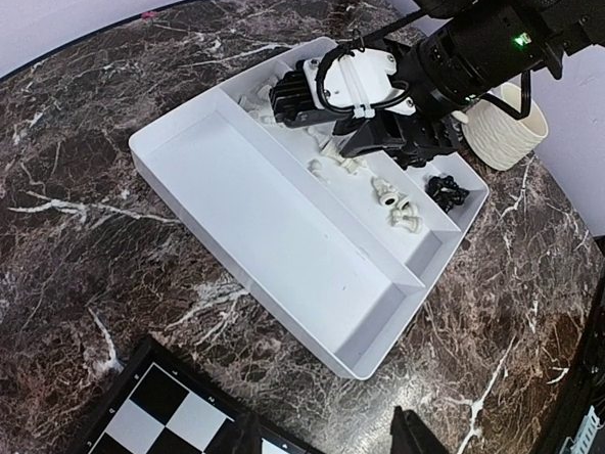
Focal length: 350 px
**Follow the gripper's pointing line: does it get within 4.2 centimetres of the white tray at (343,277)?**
No

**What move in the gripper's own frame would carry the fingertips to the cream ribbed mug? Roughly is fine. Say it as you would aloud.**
Twenty-three centimetres right, then five centimetres up, then thirty-five centimetres forward

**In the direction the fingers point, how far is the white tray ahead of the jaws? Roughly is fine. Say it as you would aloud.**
Twenty centimetres

